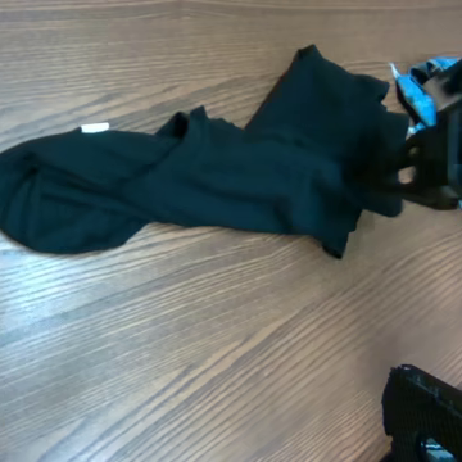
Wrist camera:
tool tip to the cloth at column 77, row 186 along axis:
282 mm.
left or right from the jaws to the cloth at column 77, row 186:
Left.
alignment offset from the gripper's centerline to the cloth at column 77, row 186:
Left: 102 mm, then down: 56 mm.
